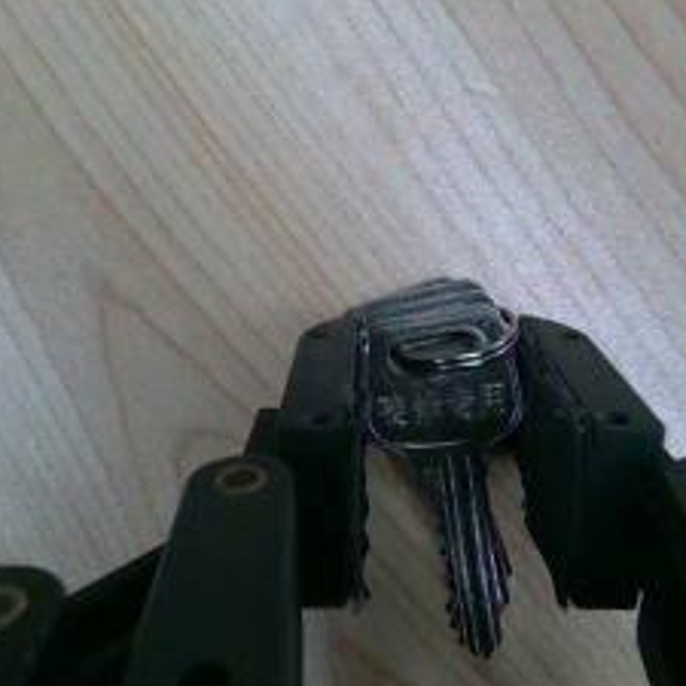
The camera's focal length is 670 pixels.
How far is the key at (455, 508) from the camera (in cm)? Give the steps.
True span ≈ 4.9 cm
Opposite edges: (430, 282), (471, 651)
Span in the image = √((471 - 430)² + (651 - 282)²) = 371 px
Depth = focal length · true span / span in the image = 670 · 4.9 / 371 = 8.8 cm
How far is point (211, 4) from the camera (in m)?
0.117
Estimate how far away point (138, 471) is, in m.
0.112
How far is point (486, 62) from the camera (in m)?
0.116
